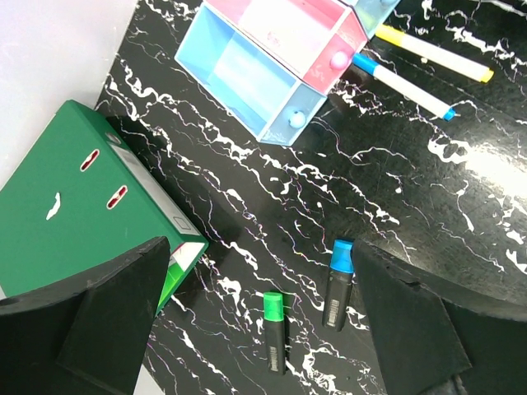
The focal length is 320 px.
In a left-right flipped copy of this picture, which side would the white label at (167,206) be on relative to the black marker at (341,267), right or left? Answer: right
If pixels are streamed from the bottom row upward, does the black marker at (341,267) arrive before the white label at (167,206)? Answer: yes
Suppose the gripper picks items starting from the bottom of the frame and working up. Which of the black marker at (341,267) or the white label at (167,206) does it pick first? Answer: the black marker
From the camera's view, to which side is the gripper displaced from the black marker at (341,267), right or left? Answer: left
